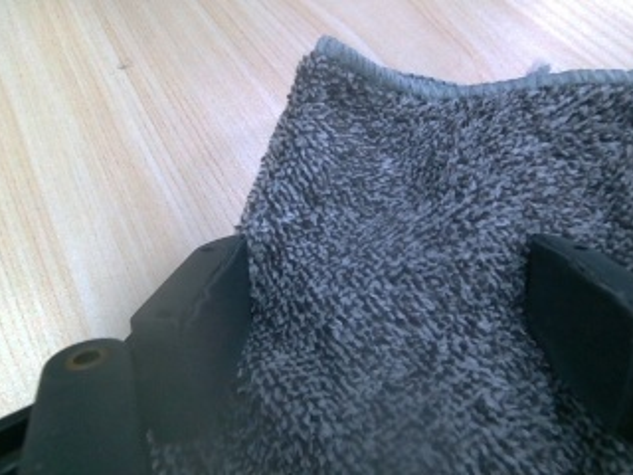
Seen from the camera, the grey towel at (x=483, y=228) lies at a depth of 0.09m.
The spot at pixel (x=224, y=331) and the grey towel at (x=483, y=228) sit about 0.06m from each other.
The z-distance from the camera to the spot at pixel (x=337, y=204) is 0.10m.
The spot at pixel (x=398, y=295) sits 0.09m from the camera.
Measured in 3D, the distance from the spot at pixel (x=402, y=97) to the spot at pixel (x=554, y=280) is 0.06m.
